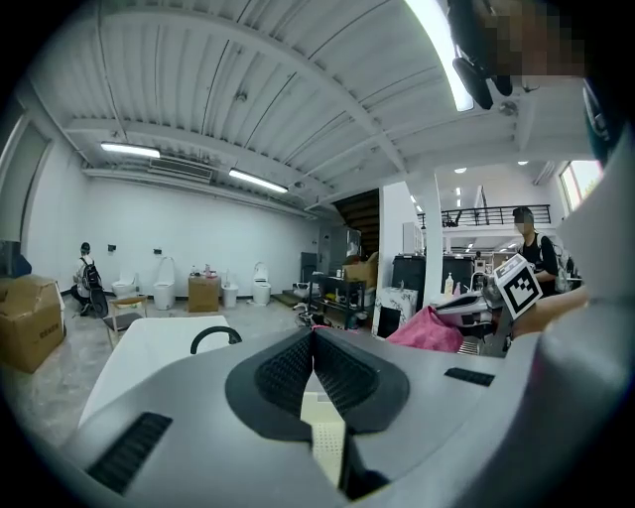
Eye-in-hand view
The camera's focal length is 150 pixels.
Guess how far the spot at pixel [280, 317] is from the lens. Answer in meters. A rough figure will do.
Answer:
Maybe 2.78 m.
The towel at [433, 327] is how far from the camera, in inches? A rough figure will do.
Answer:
Approximately 8 in.
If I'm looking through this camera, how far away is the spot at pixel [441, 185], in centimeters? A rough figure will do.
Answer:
Roughly 355 cm from the viewpoint.
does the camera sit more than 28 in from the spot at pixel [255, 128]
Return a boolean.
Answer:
True
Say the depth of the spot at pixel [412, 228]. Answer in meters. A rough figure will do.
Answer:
About 3.32 m from the camera.
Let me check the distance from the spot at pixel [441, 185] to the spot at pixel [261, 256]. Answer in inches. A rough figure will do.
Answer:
About 228 in apart.
